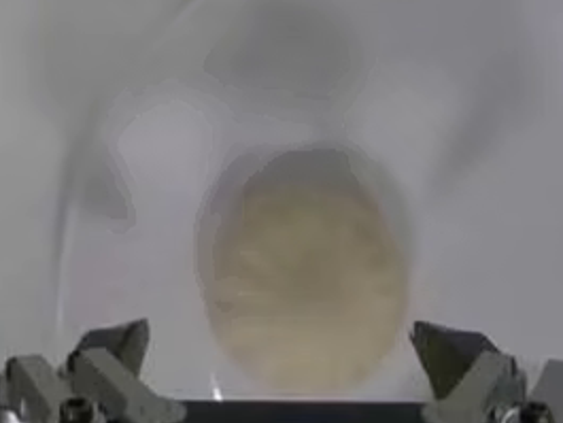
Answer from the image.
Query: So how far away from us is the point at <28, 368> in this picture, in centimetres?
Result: 16.6 centimetres.
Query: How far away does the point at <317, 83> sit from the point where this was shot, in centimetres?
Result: 28.9 centimetres.
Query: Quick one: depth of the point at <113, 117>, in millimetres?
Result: 284 millimetres.
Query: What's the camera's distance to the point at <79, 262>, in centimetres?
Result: 28.7 centimetres.
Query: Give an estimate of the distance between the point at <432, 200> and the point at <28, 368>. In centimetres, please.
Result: 18.5 centimetres.
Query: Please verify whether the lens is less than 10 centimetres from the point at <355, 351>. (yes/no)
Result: No.
